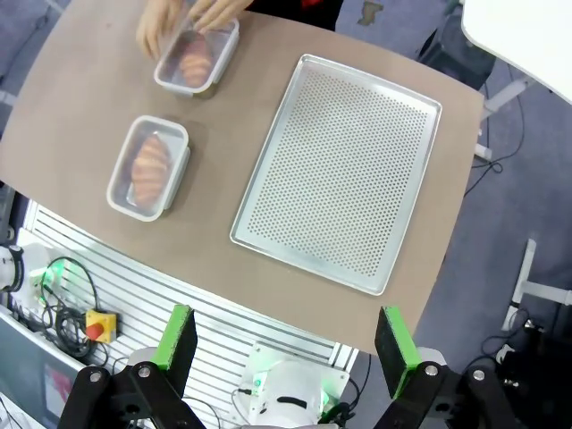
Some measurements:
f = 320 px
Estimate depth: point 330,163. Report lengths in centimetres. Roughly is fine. around 60 centimetres
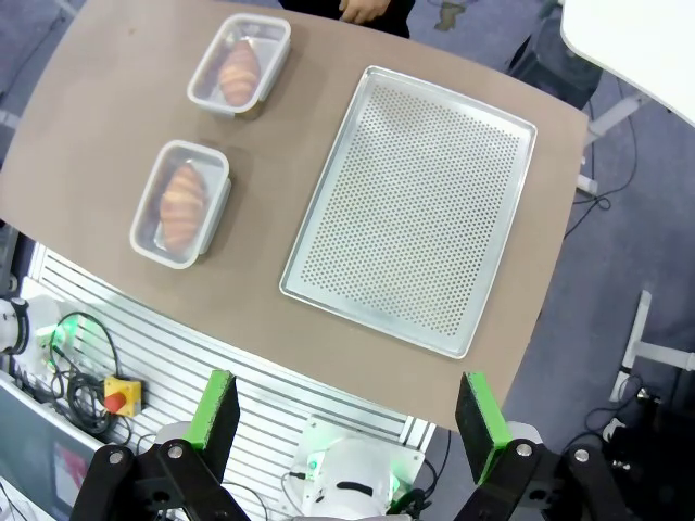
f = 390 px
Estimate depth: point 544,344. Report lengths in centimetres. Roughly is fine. around 143 centimetres
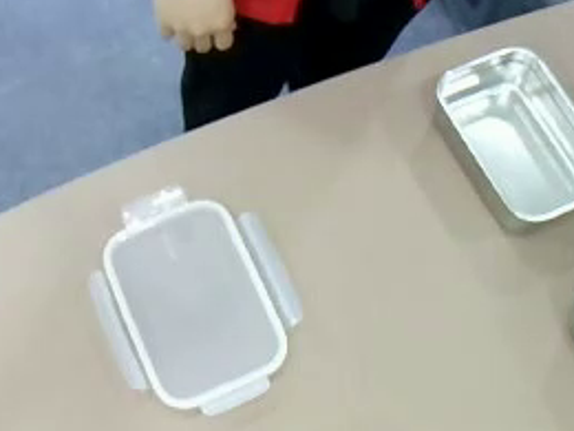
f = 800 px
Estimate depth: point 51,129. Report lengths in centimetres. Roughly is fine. around 186 centimetres
